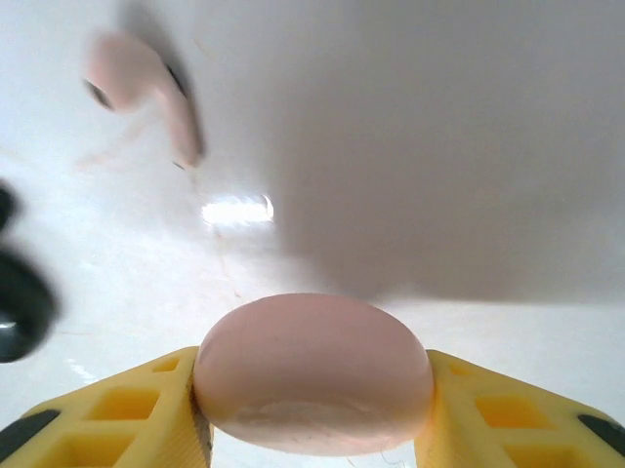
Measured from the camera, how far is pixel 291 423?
6.5 cm

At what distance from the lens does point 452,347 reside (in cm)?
11.3

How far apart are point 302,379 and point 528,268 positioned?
66 mm

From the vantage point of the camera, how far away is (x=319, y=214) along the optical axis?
9.9 centimetres

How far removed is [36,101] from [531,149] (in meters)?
0.121

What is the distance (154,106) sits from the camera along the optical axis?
9.3cm

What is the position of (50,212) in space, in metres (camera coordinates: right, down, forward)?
(-0.083, -0.007, 0.121)

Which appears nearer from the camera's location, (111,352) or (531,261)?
(531,261)

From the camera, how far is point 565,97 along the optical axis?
72 millimetres

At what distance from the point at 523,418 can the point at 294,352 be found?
4.1cm

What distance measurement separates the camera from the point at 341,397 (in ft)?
0.200

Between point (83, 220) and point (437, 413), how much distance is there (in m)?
0.113

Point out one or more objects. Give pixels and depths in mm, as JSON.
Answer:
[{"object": "pink case", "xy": [312, 362], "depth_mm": 61}]

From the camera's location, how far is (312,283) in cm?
11.2

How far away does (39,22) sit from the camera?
8.8 cm

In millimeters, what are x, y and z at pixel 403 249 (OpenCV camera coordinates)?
(24, 4, 99)

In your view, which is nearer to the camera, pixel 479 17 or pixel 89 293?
pixel 479 17

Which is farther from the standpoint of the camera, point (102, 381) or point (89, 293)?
point (89, 293)
